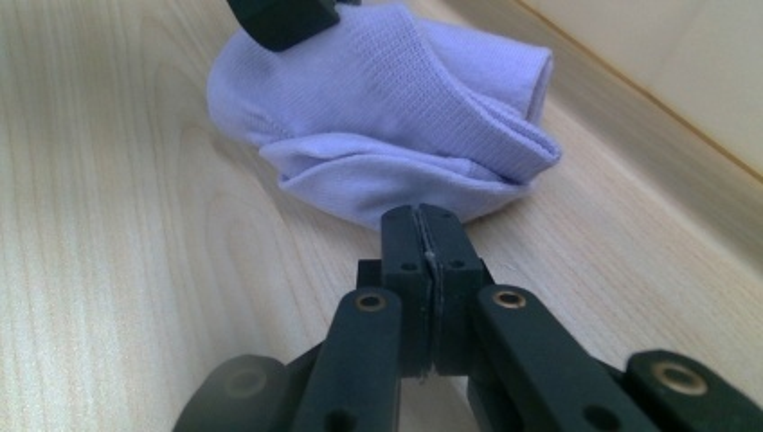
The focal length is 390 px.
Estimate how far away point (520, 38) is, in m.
0.160
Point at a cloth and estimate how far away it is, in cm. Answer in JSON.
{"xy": [387, 112], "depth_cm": 10.3}
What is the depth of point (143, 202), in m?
0.132
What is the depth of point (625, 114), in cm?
13.5
